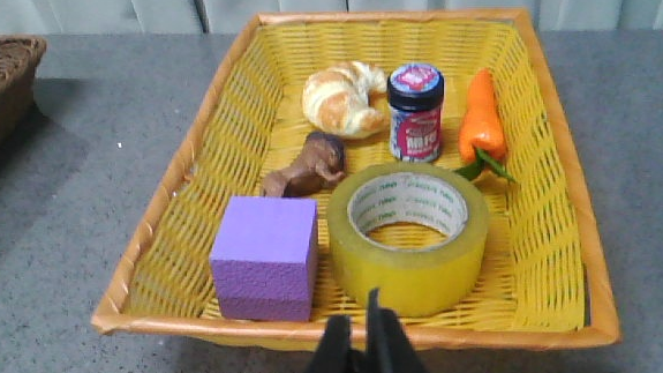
Gripper's leading side when heading for the dark-lidded jar, camera view: left or right?
right
Would a gripper nudging the yellow basket seen at (542,296) straight to the image's vertical midline push it left or right?
left
Rotate the picture 270 degrees clockwise. Does the tape end up below or above the purple block seen at (265,248)?
above
If the tape were shoved sideways into the purple block seen at (265,248), which side of the tape would take the hit, left or right, as the camera sees it?
left
